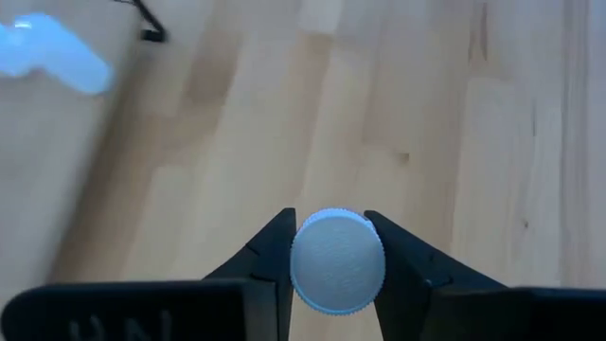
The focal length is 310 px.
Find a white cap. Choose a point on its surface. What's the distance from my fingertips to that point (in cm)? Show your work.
Where the fingertips would meet: pixel (334, 226), depth ≈ 11.0 cm
White cap: pixel (337, 255), depth ≈ 8.1 cm
Forward = object depth − fingertip depth = 8.1 − 11.0 = -2.9 cm
Right of the fingertips ≈ -0.2 cm
Down from the fingertips ≈ 0.3 cm
Total distance = √(forward² + right² + down²) = √((-2.9)² + (-0.2)² + 0.3²) = 2.9 cm
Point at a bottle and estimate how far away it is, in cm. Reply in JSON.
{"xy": [41, 46], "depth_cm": 20.6}
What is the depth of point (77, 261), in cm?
27.2
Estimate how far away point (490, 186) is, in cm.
28.3
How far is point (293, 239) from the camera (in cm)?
8.3
